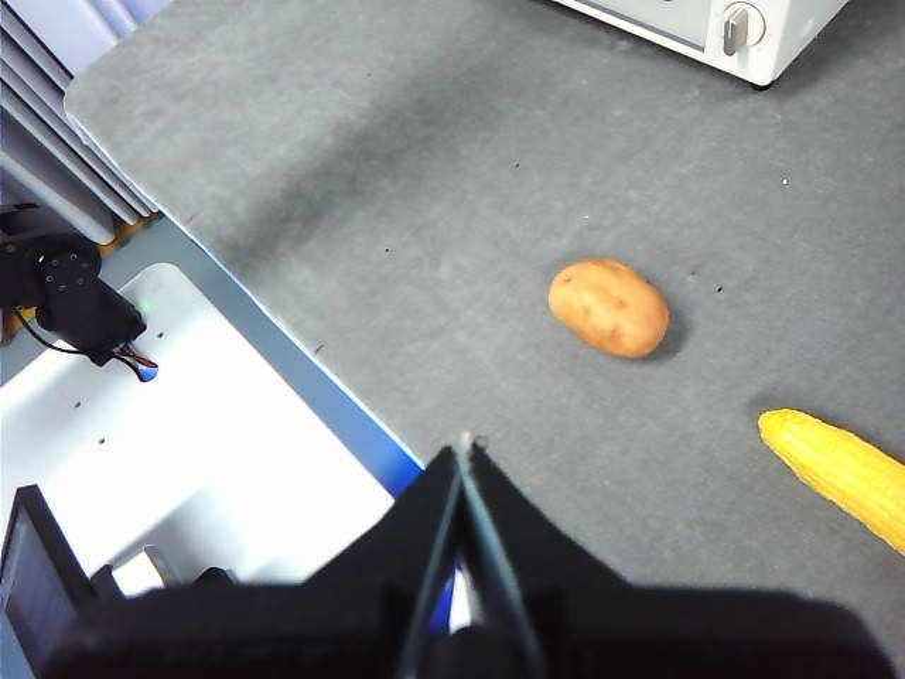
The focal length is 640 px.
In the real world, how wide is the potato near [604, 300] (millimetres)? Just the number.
61

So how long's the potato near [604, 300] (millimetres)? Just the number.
86

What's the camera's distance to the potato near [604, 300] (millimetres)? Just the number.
451

